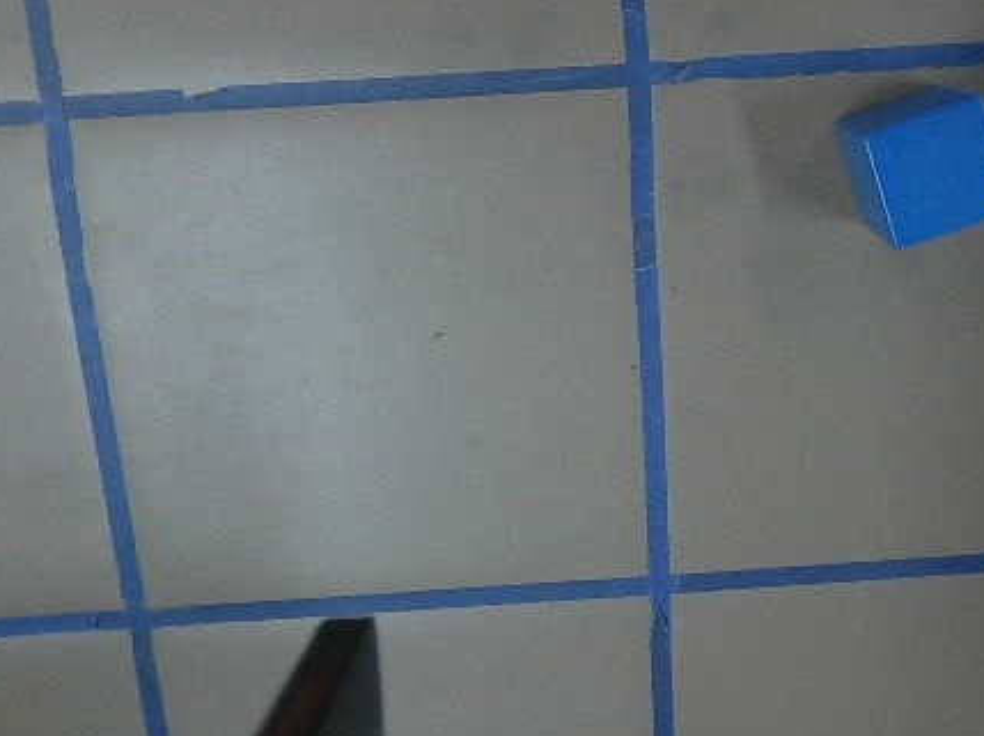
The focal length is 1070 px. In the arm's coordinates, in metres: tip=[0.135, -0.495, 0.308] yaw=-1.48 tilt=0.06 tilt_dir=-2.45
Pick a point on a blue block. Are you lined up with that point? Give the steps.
Blue block: at (925, 170)
Spot straight below the gripper: (623, 272)
Offset right in the picture ~ 0.116 m
Offset up in the picture ~ 0.047 m
Picture right, in the arm's axes = (cos(yaw), sin(yaw)) = (cos(-1.48), sin(-1.48)) = (0.091, -0.996)
Picture up, in the arm's axes = (-sin(yaw), cos(yaw)) = (0.996, 0.091)
Move = offset right * picture right + offset up * picture up = 0.116 * (0.091, -0.996) + 0.047 * (0.996, 0.091) = (0.057, -0.111) m
New position = tip + move = (0.135, -0.495) + (0.057, -0.111) = (0.192, -0.606) m
Length of the move = sqrt(0.057**2 + (-0.111)**2) = 0.125 m
Lined up (within 0.02 m)? 0.125 >= 0.02, so no
